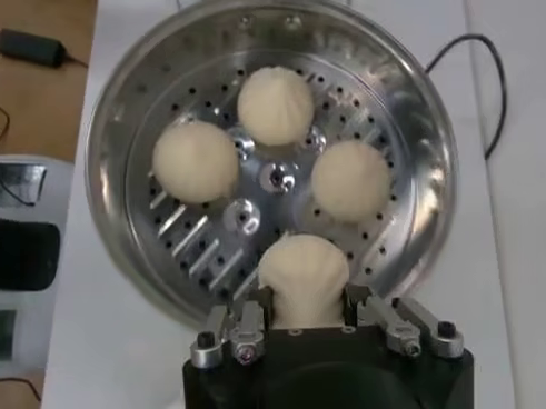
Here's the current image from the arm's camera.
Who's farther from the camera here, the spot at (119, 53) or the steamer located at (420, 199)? the spot at (119, 53)
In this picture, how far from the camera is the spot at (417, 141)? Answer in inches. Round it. 13 in
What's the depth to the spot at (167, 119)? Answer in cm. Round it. 37 cm
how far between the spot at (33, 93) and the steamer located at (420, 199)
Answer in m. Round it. 1.43 m
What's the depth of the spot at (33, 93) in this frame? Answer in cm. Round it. 131 cm
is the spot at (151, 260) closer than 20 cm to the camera no
